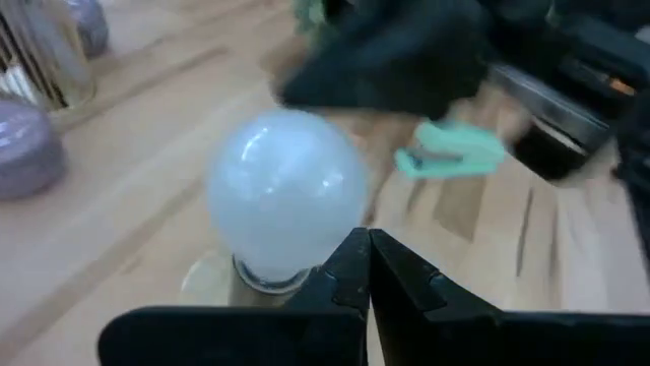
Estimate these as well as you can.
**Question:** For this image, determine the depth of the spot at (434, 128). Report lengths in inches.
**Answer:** 11.5 inches, roughly.

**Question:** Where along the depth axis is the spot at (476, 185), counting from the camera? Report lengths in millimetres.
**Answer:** The spot at (476, 185) sits about 342 millimetres away.

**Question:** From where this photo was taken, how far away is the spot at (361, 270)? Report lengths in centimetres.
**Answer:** Somewhere near 7.4 centimetres.

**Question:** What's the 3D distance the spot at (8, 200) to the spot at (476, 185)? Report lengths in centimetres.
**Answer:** roughly 38.2 centimetres

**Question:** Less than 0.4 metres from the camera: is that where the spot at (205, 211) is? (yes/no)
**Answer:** yes

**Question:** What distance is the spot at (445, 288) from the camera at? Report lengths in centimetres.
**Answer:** 6.5 centimetres or so.

